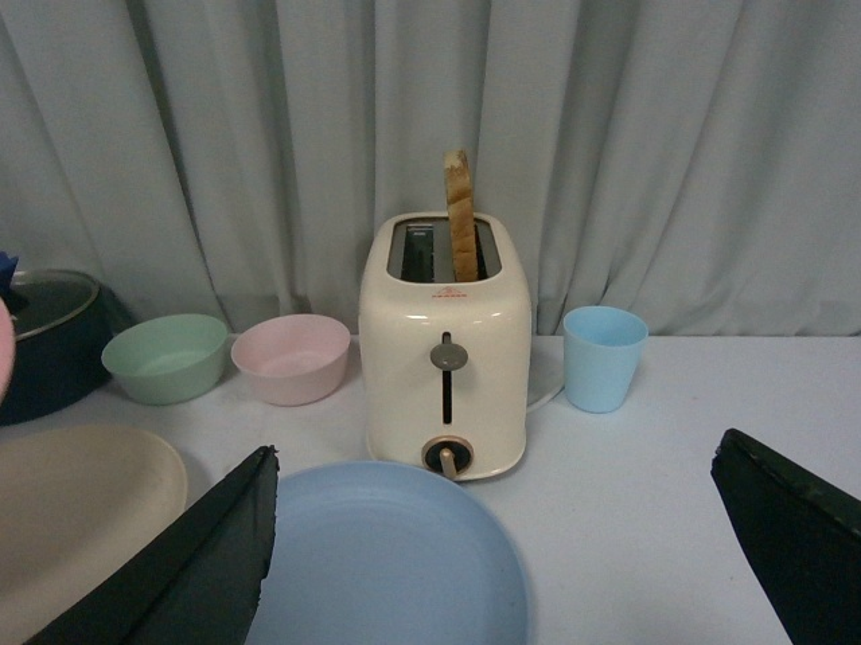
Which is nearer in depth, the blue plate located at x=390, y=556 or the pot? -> The blue plate.
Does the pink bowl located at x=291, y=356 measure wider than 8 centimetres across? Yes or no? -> Yes.
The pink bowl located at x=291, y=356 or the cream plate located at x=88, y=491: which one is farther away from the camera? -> The pink bowl.
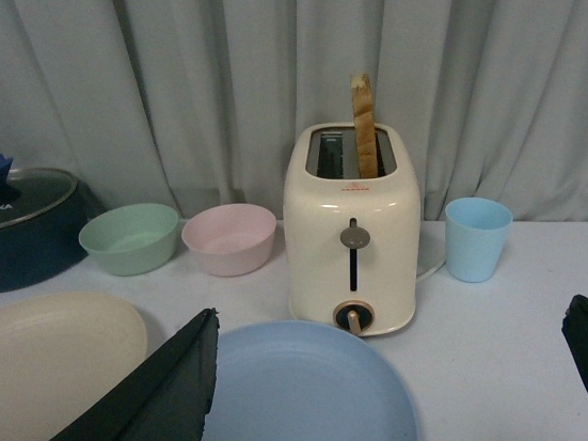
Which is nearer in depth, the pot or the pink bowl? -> The pot.
